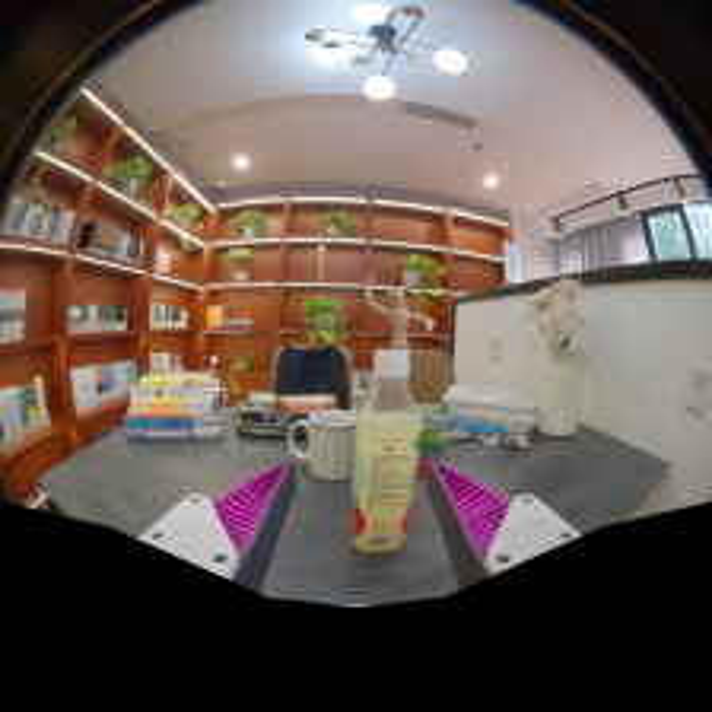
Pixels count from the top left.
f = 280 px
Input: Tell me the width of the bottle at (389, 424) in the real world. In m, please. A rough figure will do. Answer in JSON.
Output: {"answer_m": 0.05}
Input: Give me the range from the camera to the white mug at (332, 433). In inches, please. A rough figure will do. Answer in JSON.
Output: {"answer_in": 15}
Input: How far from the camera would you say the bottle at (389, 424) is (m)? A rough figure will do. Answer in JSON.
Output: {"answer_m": 0.22}
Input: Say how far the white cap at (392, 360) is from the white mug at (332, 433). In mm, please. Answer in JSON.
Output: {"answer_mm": 205}
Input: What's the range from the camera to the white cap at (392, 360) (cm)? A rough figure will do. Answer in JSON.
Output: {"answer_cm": 23}
